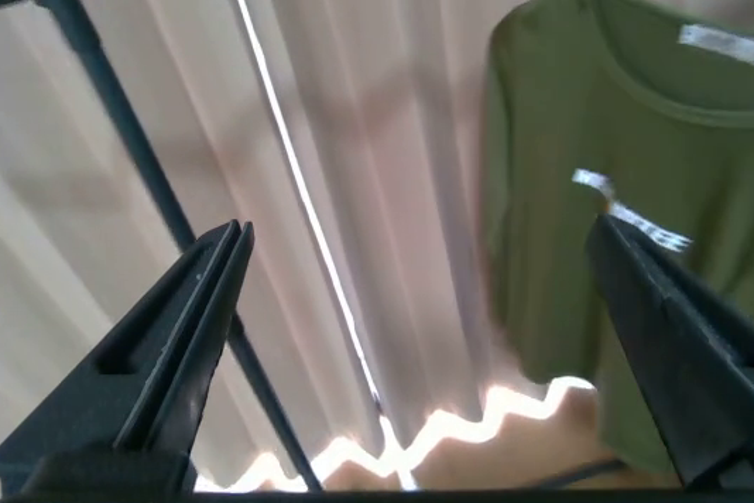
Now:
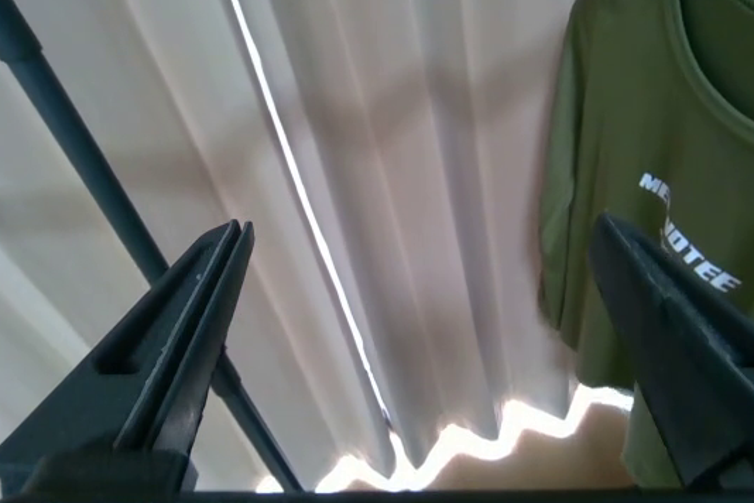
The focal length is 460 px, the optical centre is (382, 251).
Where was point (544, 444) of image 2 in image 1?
[525, 426]
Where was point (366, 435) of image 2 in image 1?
[357, 418]
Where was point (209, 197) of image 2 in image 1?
[218, 182]
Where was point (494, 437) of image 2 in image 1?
[479, 420]
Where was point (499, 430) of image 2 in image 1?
[483, 413]
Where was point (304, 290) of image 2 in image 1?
[301, 270]
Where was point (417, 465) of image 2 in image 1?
[405, 447]
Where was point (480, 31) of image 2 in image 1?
[457, 38]
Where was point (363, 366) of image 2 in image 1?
[356, 351]
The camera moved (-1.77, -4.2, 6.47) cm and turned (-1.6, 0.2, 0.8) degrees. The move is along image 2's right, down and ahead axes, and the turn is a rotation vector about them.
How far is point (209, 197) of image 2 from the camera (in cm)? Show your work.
In image 1: (218, 182)
Lens distortion: small
With the camera's turn undone = (218, 182) rotated by (1.6, -0.2, -0.8) degrees = (214, 171)
Disparity in y = 171 - 197 = -26 px
Pixels from centre = 171 - 251 = -80 px
Depth = (focal length * move down - pixels from centre * move ahead) / disparity = (460 * (-4.2) - (-80) * 6.47) / (-26) = (-1932 - (-517.6)) / (-26) = -1414.4 / (-26) = 54.4 cm
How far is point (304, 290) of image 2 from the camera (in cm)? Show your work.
In image 1: (301, 270)
Lens distortion: small
With the camera's turn undone = (301, 270) rotated by (1.6, -0.2, -0.8) degrees = (300, 258)
Disparity in y = 258 - 290 = -32 px
Pixels from centre = 258 - 251 = 7 px
Depth = (focal length * move down - pixels from centre * move ahead) / disparity = (460 * (-4.2) - 7 * 6.47) / (-32) = (-1932 - 45.29) / (-32) = -1977.29 / (-32) = 61.8 cm
